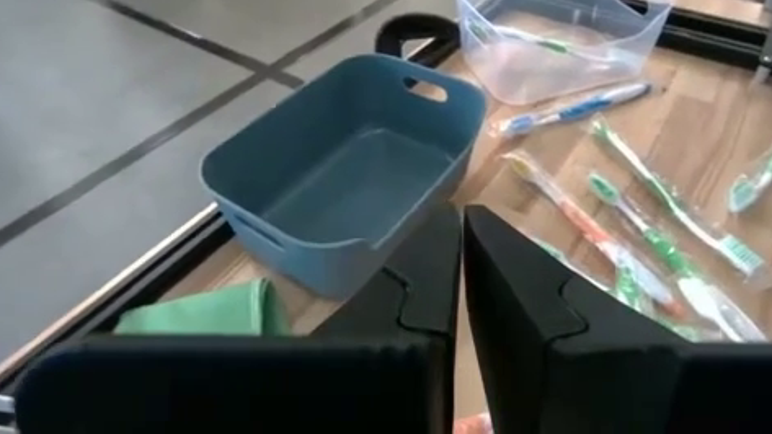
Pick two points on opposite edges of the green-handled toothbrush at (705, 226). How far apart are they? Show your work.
Physical size ≈ 19.8 cm
Opposite edges: (591, 126), (771, 285)
Size in pixels = √((771 - 591)² + (285 - 126)²) = 240 px
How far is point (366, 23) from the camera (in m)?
2.518
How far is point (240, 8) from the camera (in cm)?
268.6
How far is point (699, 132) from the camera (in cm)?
50.1
